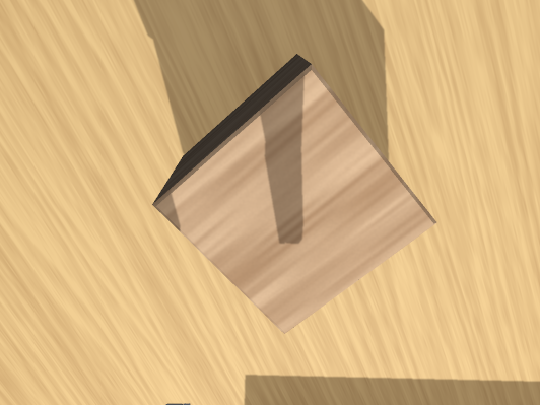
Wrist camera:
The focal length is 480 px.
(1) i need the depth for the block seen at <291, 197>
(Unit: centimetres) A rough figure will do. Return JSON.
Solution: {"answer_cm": 12}
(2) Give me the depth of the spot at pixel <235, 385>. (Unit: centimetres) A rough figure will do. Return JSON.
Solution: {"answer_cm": 20}
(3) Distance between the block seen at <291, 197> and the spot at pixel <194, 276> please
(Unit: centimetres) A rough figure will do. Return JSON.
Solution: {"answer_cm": 8}
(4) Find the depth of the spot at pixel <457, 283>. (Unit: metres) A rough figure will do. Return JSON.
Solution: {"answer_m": 0.18}
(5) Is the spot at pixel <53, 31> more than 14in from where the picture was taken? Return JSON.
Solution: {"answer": false}
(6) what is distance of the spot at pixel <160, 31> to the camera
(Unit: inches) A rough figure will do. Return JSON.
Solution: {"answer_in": 6}
